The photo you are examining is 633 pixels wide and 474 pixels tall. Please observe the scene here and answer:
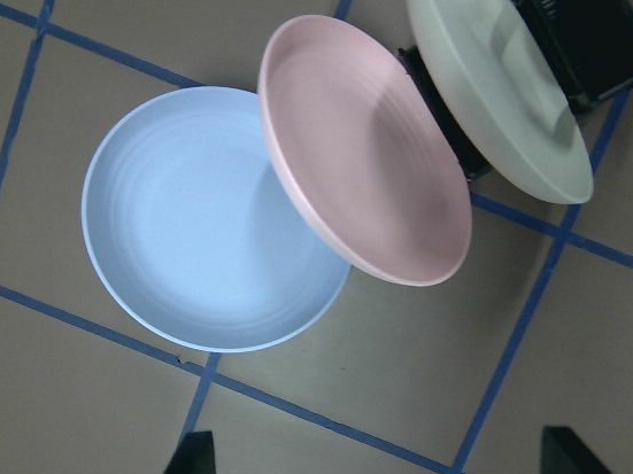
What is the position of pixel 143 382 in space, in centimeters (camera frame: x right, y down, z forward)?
(-16.1, 13.6, 49.8)

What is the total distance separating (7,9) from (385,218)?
14.90 inches

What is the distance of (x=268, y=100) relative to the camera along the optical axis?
0.31 m

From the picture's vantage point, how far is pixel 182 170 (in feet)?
1.43

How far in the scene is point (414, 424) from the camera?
1.585 feet

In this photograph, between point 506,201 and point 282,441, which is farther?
point 282,441

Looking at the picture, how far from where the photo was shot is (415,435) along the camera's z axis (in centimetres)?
48.4

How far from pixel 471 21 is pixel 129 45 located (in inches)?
11.24

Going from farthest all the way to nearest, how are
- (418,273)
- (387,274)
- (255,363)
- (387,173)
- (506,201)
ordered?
1. (255,363)
2. (506,201)
3. (387,173)
4. (418,273)
5. (387,274)

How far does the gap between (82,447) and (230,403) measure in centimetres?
15.1

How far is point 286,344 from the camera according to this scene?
19.07 inches

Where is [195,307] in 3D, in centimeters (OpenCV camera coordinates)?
(-9.8, 5.7, 43.7)

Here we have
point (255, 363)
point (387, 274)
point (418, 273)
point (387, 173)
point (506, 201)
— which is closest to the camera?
point (387, 274)

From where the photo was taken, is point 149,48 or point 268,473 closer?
point 149,48

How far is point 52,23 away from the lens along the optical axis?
1.545ft

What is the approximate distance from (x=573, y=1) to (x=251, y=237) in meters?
0.32

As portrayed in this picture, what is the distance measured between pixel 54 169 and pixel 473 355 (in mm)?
410

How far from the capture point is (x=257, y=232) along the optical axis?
1.458 feet

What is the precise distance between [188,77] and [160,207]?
0.12 m

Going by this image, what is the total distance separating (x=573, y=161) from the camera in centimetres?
39.4

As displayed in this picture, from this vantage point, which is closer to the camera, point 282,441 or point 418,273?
point 418,273

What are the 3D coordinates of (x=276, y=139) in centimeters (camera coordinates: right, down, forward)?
(-2.2, -5.4, 29.6)

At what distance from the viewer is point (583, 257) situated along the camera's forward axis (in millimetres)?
455
